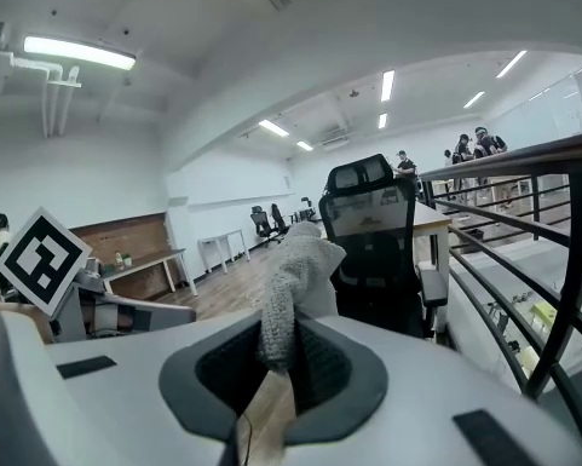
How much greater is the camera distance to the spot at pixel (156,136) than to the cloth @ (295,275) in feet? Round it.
8 feet

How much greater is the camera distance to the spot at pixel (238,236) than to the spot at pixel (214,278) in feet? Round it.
4 feet

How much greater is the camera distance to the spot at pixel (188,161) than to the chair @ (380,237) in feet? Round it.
6 feet

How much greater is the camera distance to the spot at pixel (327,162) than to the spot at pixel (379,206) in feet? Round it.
16 feet

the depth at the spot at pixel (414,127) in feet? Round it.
15 feet

